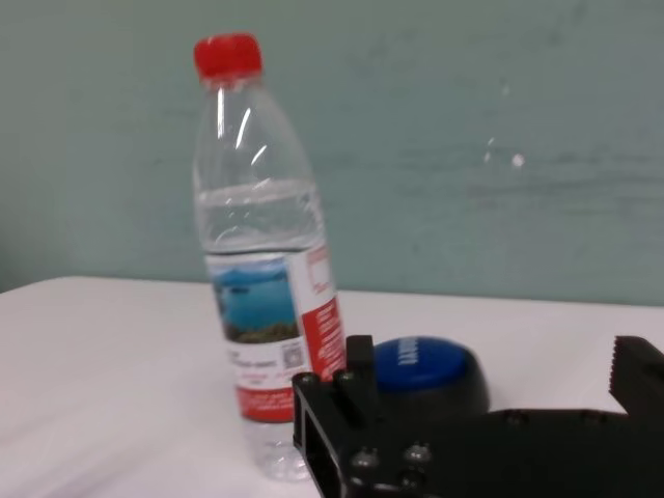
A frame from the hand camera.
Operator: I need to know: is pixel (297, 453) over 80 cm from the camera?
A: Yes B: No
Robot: B
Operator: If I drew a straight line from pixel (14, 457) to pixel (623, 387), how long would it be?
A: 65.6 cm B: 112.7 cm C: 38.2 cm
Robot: C
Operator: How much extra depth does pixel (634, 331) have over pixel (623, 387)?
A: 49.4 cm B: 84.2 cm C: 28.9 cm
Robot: C
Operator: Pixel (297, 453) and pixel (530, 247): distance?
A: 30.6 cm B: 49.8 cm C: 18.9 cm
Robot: A
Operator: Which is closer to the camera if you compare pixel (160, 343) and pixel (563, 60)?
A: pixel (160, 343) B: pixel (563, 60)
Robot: B
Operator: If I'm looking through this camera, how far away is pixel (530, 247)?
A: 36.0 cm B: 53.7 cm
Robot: B
